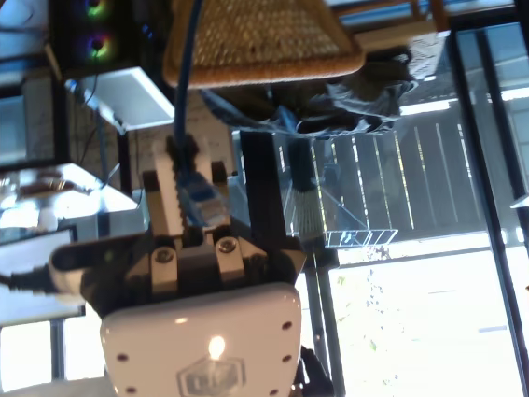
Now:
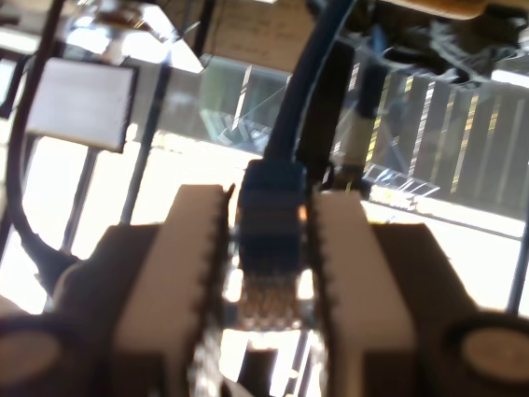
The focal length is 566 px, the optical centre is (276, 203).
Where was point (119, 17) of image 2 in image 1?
[41, 185]
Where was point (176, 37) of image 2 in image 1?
[101, 185]
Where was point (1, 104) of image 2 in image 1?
out of view
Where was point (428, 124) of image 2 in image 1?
[365, 176]
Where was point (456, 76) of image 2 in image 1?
[368, 124]
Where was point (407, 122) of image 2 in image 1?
[345, 181]
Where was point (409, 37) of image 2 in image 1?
[313, 107]
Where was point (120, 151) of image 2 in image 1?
[83, 313]
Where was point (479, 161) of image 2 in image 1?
[423, 191]
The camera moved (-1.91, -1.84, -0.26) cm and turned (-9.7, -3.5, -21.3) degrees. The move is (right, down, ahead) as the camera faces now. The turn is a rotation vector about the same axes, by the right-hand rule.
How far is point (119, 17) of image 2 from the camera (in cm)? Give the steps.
Match in image 1: (41, 185)
Lens distortion: small
Without the rotation = (41, 185) rotated by (9.7, 3.5, 21.3) degrees = (113, 12)
Parallax in x = 113 - 119 = -6 px, too small to triangulate
Depth by eye ≈ 192.4 cm
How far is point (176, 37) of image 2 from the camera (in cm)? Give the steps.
Match in image 1: (101, 185)
Lens distortion: small
Without the rotation = (101, 185) rotated by (9.7, 3.5, 21.3) degrees = (169, 33)
Parallax in x = 169 - 176 = -7 px, too small to triangulate
Depth by eye ≈ 201.1 cm
